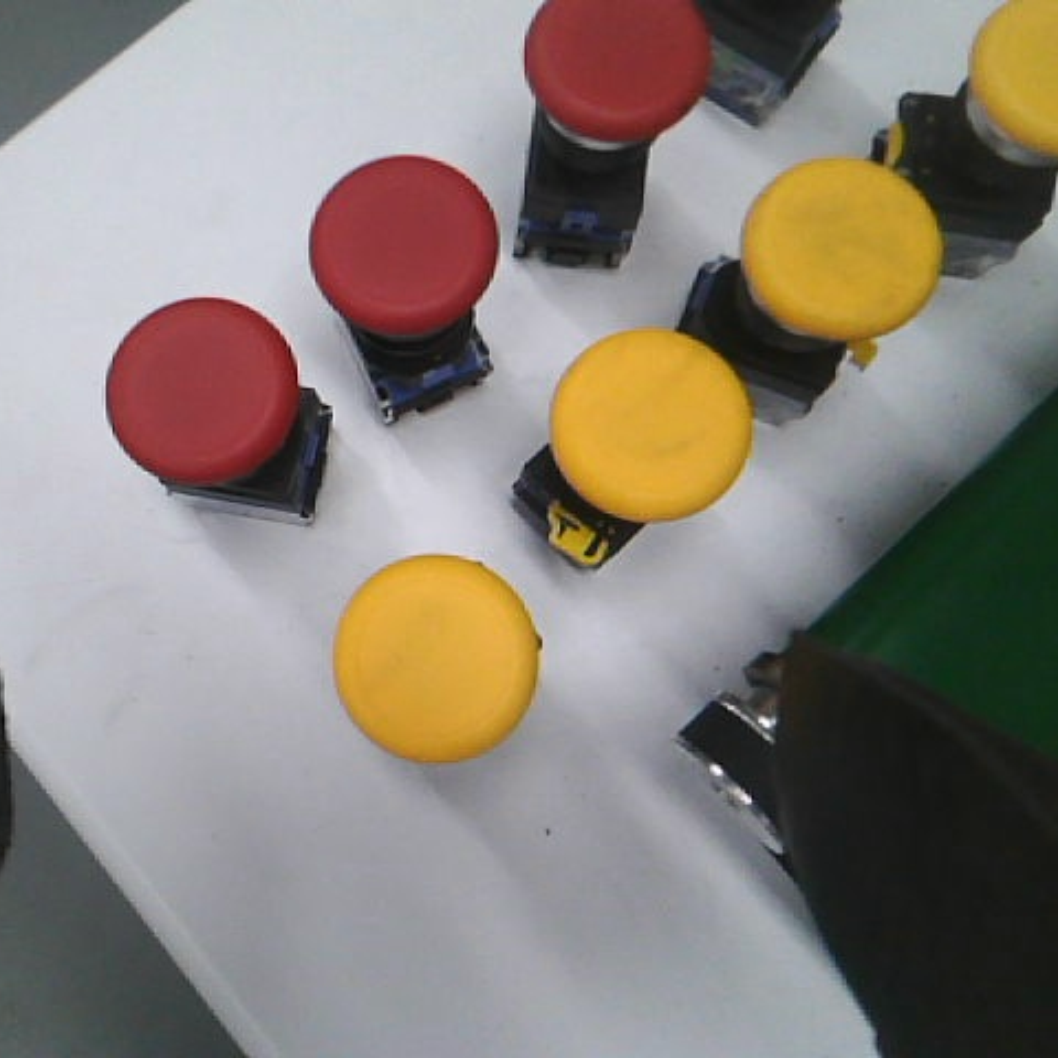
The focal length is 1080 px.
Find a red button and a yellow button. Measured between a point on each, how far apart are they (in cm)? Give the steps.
Red button: at (404, 241), depth ≈ 21.6 cm
Yellow button: at (435, 644), depth ≈ 19.7 cm
Gap across the image ≈ 7.8 cm
Depth gap = 21.6 - 19.7 = 1.9 cm
Straight-line distance = √(gap across the image² + depth gap²) = √(7.8² + 1.9²) = 8.0 cm
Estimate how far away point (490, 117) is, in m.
0.300
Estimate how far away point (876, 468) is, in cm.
27.5
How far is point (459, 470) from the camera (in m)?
0.280
